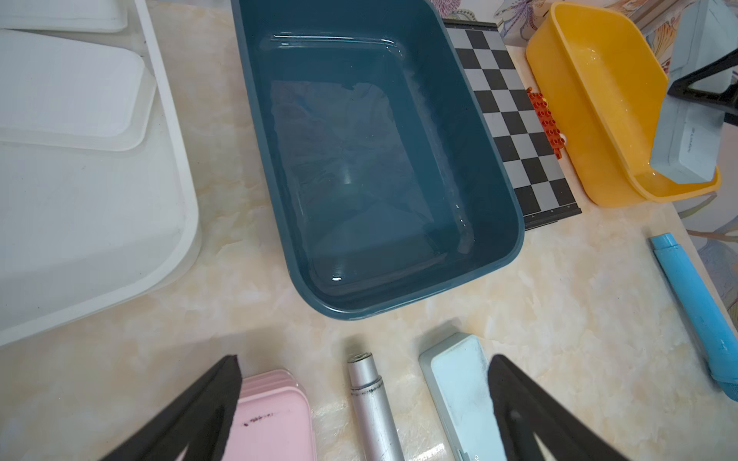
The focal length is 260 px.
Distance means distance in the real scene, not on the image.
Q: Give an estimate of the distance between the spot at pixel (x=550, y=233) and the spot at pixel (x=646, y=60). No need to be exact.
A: approx. 409 millimetres
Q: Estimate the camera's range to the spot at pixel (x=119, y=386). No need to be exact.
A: approx. 203 millimetres
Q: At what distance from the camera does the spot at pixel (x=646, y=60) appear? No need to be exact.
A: approx. 484 millimetres
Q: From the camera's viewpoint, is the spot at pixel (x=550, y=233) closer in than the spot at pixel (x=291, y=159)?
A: no
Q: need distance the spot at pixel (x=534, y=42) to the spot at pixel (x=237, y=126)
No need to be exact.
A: approx. 507 millimetres
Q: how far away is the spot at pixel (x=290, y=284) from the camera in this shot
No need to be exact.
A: approx. 260 millimetres
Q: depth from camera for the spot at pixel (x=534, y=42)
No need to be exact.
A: approx. 452 millimetres
